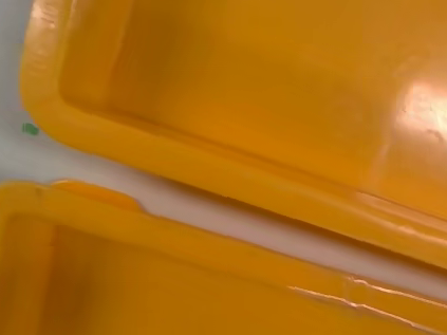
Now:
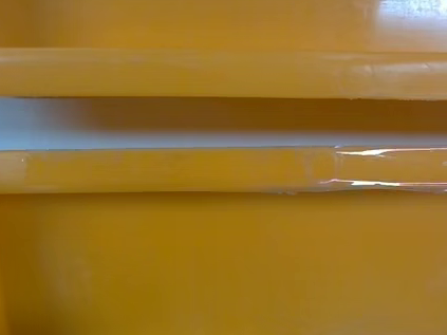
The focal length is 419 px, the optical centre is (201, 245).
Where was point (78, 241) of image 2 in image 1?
[126, 272]
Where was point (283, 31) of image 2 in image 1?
[349, 161]
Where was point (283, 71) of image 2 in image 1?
[352, 217]
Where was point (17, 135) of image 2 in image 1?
[107, 171]
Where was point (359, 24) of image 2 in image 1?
[409, 176]
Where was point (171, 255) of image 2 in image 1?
[199, 306]
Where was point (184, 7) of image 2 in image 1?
[279, 119]
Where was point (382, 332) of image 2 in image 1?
out of view
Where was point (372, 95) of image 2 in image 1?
[410, 254]
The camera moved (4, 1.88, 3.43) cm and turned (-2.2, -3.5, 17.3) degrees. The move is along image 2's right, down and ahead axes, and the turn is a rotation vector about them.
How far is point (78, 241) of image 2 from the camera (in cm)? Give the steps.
Same point in image 1: (126, 272)
Lens distortion: small
Without the rotation = (126, 272) rotated by (2.2, 3.5, -17.3) degrees = (161, 273)
Disparity in x = 161 - 78 = 83 px
Pixels from centre = 161 - 201 = -40 px
Depth = (focal length * move right - pixels from centre * move ahead) / disparity = (419 * 4 - (-40) * 3.43) / 83 = (1676 - (-137.2)) / 83 = 1813.2 / 83 = 21.8 cm
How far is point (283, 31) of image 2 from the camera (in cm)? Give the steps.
Same point in image 1: (349, 161)
Lens distortion: small
Without the rotation = (349, 161) rotated by (2.2, 3.5, -17.3) degrees = (344, 97)
Disparity in y = 97 - 31 = 66 px
Pixels from centre = 97 - 245 = -148 px
Depth = (focal length * move down - pixels from centre * move ahead) / disparity = (419 * 1.88 - (-148) * 3.43) / 66 = (787.72 - (-507.64)) / 66 = 1295.36 / 66 = 19.6 cm
